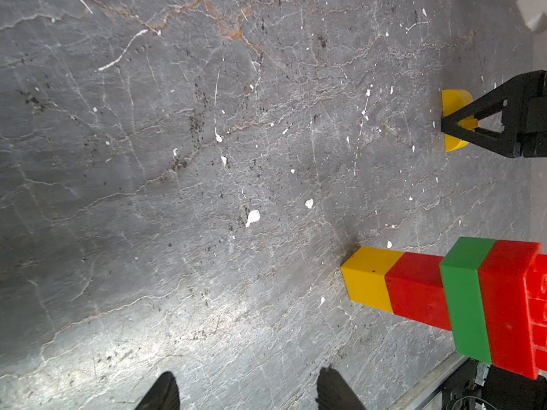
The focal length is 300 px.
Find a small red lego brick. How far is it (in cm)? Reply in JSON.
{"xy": [413, 279], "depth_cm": 19.4}
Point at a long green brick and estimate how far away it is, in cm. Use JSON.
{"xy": [462, 261], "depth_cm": 16.7}
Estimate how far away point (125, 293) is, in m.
0.147
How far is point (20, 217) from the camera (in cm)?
12.3
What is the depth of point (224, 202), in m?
0.177
